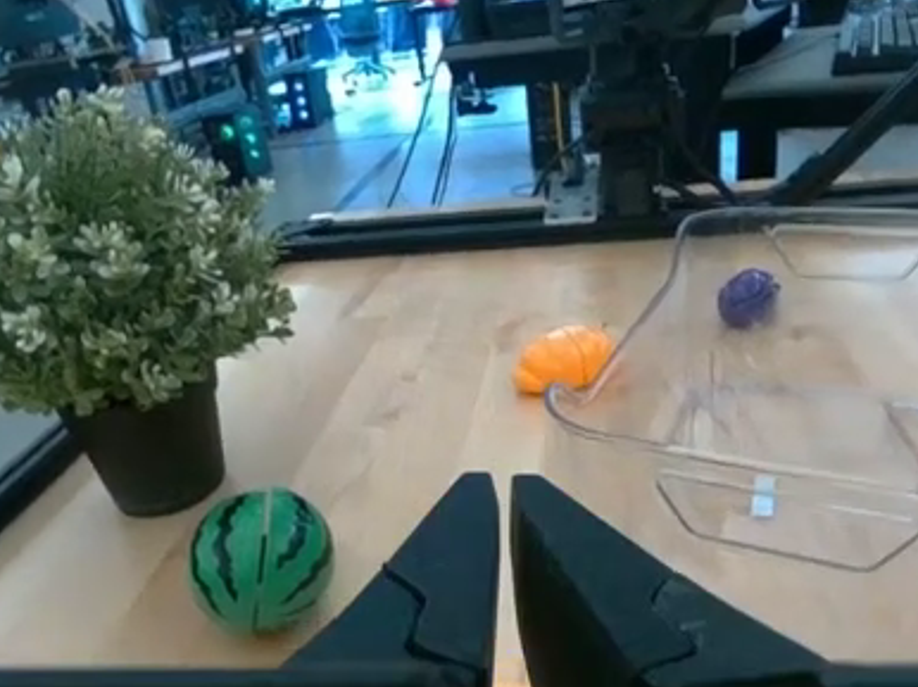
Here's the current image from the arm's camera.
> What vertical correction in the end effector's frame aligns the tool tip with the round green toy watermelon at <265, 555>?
It's 11.9 cm down in the gripper's frame.
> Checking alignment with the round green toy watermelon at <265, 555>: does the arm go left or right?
From what I can see, left.
